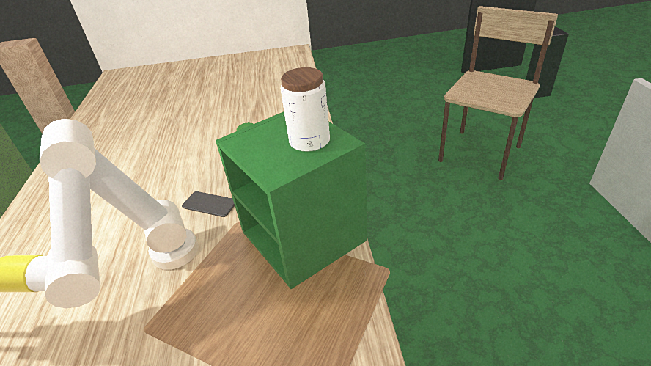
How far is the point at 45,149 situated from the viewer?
2.391ft

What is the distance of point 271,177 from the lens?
77.9 centimetres

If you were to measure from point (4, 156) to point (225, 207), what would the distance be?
180.3 cm

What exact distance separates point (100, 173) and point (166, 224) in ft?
0.61

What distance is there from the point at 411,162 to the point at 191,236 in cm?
187.5

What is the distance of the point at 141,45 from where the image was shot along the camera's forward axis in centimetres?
200.7

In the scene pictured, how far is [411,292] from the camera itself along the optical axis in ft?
6.21

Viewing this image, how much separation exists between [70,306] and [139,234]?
13.77 inches

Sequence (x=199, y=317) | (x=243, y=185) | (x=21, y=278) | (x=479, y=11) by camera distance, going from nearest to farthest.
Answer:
(x=21, y=278), (x=199, y=317), (x=243, y=185), (x=479, y=11)

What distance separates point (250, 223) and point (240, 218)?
3.5cm

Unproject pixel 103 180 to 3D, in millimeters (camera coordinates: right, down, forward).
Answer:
(-449, -4, 824)

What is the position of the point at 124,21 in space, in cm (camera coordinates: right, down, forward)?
(-95.1, -76.4, 192.9)

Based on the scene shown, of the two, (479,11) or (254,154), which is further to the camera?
(479,11)

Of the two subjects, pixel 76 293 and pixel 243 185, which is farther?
pixel 243 185

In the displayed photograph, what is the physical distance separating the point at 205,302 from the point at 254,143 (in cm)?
37.6

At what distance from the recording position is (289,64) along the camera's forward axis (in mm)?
1924

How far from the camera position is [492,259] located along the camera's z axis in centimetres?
200.4

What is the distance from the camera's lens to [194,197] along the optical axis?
3.943 feet

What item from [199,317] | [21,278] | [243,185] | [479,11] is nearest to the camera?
[21,278]

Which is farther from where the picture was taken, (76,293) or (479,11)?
(479,11)

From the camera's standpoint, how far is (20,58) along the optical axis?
168.1cm

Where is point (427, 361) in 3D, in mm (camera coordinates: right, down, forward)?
(407, 716, 1638)

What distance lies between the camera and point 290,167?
79.9 centimetres
